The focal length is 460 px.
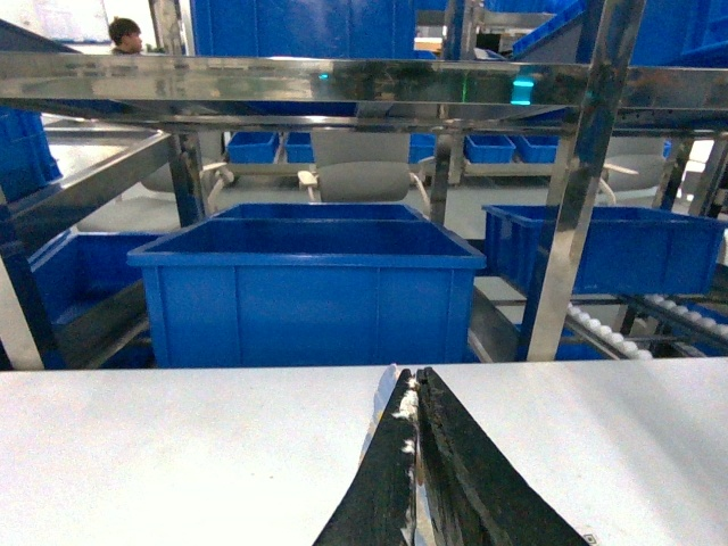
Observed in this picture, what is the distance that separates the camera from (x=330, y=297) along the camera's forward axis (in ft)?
2.010

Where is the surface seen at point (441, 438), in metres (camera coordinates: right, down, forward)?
(0.011, 0.027, 0.080)

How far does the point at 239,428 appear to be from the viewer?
0.483 meters

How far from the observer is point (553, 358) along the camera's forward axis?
0.595 metres

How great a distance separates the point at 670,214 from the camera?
112.7 centimetres

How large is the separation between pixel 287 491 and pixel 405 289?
0.974ft

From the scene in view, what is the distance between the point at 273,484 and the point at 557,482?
0.267 m

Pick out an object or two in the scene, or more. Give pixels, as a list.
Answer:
- bag (386, 391)

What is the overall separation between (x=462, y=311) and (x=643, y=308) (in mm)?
627

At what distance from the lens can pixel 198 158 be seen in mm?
1110

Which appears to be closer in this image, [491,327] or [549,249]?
[549,249]

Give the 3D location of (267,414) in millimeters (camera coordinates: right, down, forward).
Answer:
(-120, 145, 501)

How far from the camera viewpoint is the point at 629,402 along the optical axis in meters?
0.529

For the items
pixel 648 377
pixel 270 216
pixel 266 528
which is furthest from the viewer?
pixel 270 216

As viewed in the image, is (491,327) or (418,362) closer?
(418,362)

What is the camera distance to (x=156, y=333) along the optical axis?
61.7 centimetres

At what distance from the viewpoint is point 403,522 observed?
61 millimetres

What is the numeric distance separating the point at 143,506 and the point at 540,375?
0.446m
